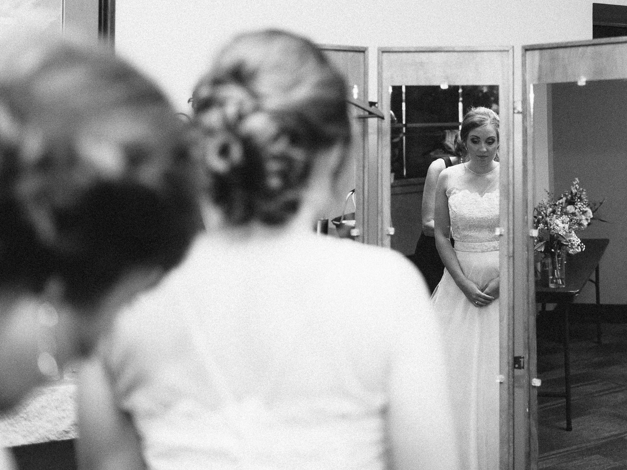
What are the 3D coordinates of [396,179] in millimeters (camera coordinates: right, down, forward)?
(314, -207, 2693)

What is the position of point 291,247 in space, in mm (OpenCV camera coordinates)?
(-25, 15, 831)

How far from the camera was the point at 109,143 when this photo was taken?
1.43 ft

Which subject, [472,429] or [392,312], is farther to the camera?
[472,429]

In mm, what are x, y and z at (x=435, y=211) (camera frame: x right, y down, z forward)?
(464, -91, 2707)

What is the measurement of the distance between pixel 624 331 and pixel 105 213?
2587 mm

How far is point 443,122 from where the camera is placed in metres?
2.66

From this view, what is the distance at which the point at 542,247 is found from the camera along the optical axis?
109 inches

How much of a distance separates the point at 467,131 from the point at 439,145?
12 centimetres

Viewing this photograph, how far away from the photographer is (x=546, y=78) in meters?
2.69

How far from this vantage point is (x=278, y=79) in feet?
2.44

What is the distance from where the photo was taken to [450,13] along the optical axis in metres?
3.00

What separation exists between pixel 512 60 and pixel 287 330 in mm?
2143

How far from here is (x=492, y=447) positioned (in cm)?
269

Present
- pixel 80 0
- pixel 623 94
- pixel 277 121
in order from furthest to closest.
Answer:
pixel 623 94, pixel 80 0, pixel 277 121

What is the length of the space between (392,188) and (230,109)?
197 cm

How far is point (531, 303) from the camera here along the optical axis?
2738 mm

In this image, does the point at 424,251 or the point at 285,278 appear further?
the point at 424,251

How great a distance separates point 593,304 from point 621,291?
0.60 feet

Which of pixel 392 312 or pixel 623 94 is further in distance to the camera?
pixel 623 94

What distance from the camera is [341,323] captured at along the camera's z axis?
0.81 m

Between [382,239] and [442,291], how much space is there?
30cm

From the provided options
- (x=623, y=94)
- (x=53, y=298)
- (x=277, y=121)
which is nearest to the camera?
(x=53, y=298)
